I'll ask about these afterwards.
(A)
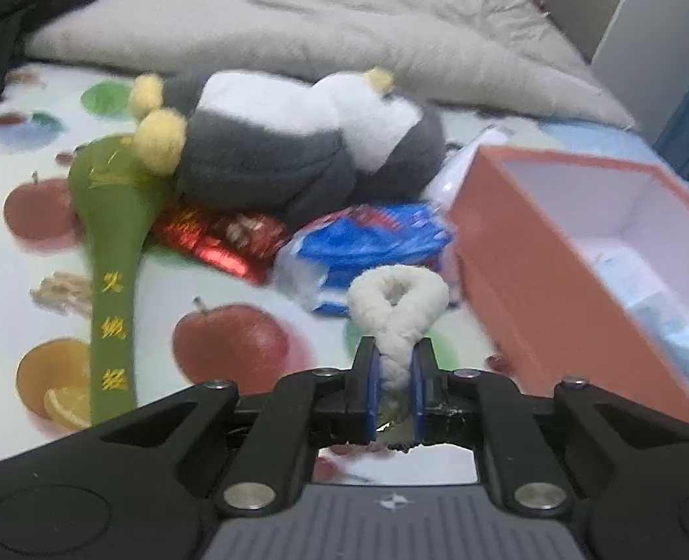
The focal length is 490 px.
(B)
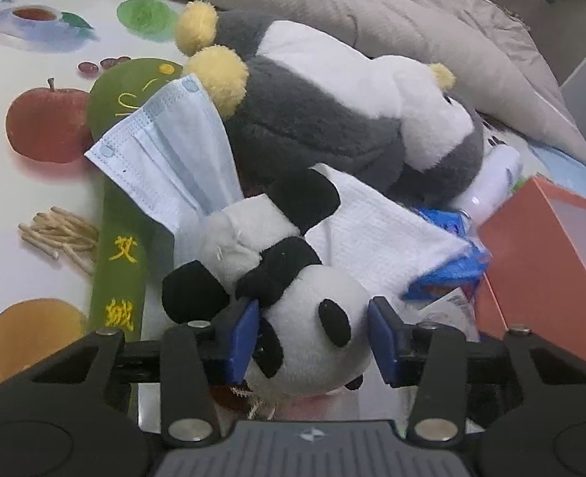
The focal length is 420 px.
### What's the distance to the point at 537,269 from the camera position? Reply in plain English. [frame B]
Relative to the camera, the point at 537,269 sits at a depth of 11.9 in.

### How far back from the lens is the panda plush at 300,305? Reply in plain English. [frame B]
The panda plush at 300,305 lies at roughly 6.0 in from the camera.

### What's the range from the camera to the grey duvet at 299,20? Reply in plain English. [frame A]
The z-distance from the camera to the grey duvet at 299,20 is 27.0 in.

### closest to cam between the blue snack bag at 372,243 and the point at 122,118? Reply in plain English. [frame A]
Looking at the blue snack bag at 372,243 and the point at 122,118, the camera sits closer to the blue snack bag at 372,243.

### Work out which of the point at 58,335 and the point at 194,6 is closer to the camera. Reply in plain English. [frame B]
Looking at the point at 58,335 and the point at 194,6, the camera sits closer to the point at 58,335.

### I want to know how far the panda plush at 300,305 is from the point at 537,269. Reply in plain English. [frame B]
The panda plush at 300,305 and the point at 537,269 are 9.8 in apart.

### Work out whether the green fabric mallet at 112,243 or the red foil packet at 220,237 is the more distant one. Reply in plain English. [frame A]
Measured from the camera, the farther of the green fabric mallet at 112,243 and the red foil packet at 220,237 is the red foil packet.

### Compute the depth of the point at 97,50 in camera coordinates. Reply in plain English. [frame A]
Measured from the camera, the point at 97,50 is 21.7 in away.

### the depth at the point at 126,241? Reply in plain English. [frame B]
Along the camera's viewing axis, the point at 126,241 is 8.6 in out.

